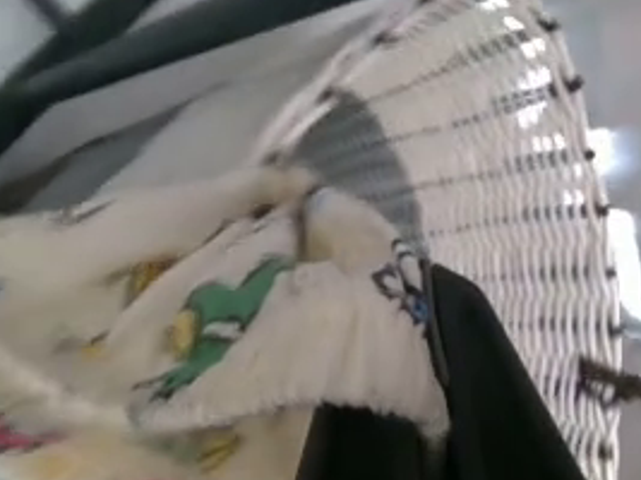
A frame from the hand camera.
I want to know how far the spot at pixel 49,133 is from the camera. 679 millimeters
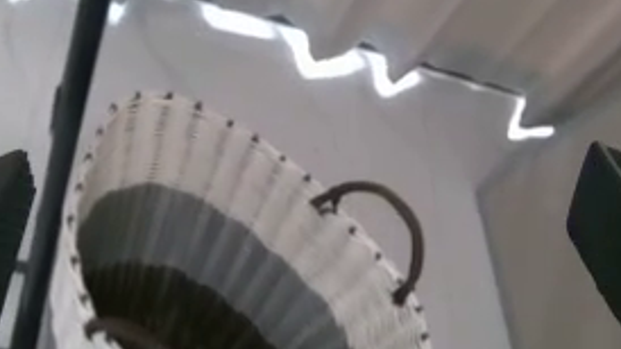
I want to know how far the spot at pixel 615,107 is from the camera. 1411 millimeters
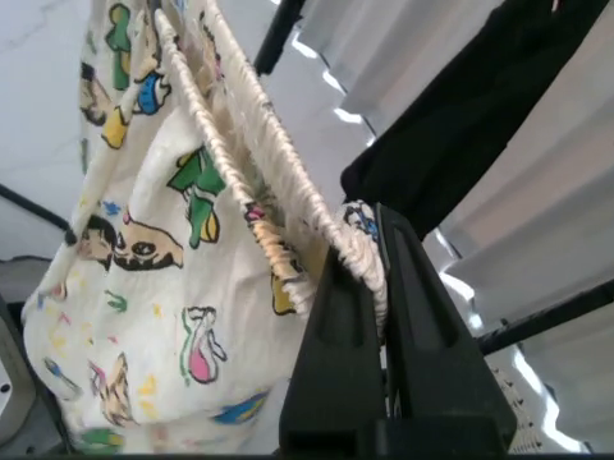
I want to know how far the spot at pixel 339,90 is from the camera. 1693 millimeters
